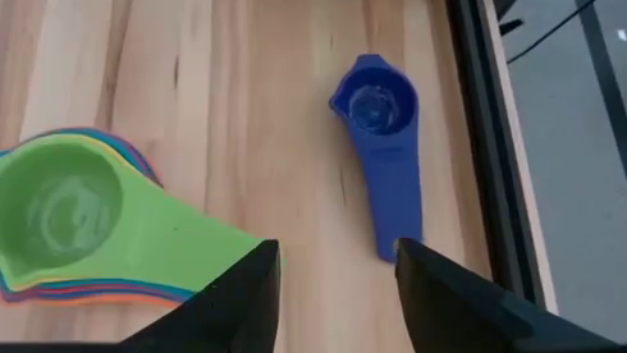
How far is the spot at (396, 3) from me, looking through this camera? Reply in plain English.
34 cm.

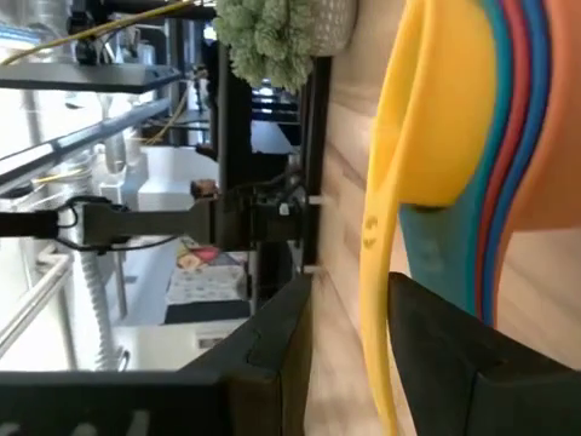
How far is the spot at (172, 112) from me, looking through this camera? Reply in plain English.
512 cm.

